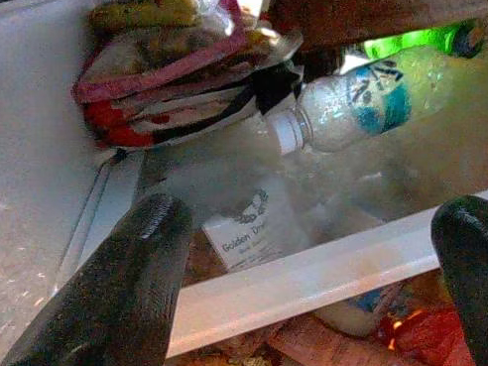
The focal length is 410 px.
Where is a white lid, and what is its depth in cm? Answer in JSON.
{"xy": [283, 124], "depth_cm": 25.0}
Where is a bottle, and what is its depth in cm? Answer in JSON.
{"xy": [354, 106], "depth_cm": 26.4}
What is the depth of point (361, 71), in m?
0.269
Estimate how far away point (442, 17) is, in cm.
27.8
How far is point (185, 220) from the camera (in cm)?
9.3
